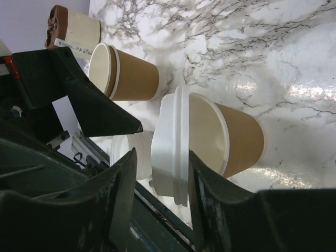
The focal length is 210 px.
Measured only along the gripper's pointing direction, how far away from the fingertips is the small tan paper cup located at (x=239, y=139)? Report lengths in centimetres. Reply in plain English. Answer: The small tan paper cup located at (x=239, y=139) lies ahead of the gripper tips, along the gripper axis, by 2.1 centimetres.
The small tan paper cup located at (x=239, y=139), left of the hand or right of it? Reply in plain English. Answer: The small tan paper cup located at (x=239, y=139) lies to the gripper's right.
